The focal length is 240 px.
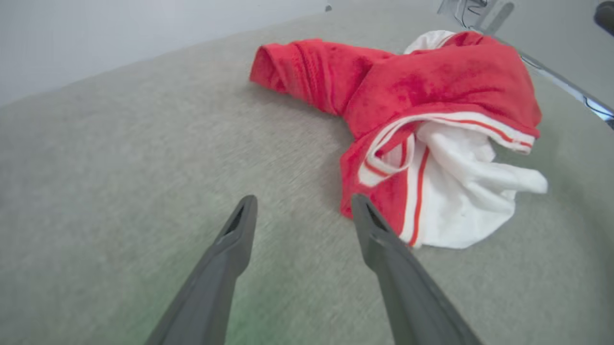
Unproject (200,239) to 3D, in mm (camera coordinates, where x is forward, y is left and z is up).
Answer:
(145, 64, -45)

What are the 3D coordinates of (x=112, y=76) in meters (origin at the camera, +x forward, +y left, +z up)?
(0.229, 0.190, 0.089)

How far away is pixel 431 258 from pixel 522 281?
73 mm

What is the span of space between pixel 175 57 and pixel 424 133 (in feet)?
0.85

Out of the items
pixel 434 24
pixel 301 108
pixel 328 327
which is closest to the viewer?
pixel 328 327

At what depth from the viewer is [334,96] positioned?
21.0 centimetres

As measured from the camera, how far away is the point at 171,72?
239mm

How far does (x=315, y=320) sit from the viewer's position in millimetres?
128

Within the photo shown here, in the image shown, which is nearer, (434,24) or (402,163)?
(402,163)

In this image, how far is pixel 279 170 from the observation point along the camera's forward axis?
17.9 cm

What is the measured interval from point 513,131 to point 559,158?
5.91 inches

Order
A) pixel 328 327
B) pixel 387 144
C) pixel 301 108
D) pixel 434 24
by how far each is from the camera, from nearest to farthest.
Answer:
pixel 328 327 → pixel 387 144 → pixel 301 108 → pixel 434 24

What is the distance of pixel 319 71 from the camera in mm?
204

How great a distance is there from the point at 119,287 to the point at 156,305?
0.02 metres

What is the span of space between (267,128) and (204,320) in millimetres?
163

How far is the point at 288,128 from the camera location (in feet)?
0.67

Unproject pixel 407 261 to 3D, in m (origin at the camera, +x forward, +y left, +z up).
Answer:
(0.070, -0.030, -0.028)

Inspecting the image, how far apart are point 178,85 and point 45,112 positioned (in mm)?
112

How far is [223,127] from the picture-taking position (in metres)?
0.20

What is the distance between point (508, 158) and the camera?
0.23 m

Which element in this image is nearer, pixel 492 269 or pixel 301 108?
pixel 492 269

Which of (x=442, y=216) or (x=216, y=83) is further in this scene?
(x=216, y=83)

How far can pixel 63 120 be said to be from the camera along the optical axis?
0.19m
